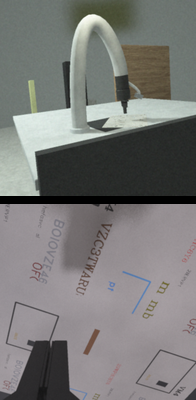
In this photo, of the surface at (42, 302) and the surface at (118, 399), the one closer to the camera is the surface at (42, 302).
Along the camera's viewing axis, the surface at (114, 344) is 5.6 inches out.
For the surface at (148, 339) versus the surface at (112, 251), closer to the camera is the surface at (112, 251).
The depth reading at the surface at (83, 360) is 5.9 inches.
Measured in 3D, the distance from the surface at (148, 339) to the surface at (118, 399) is 2.8 inches.
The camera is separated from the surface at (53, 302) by 4.9 inches.
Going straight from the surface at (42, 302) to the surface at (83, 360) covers 2.4 inches.
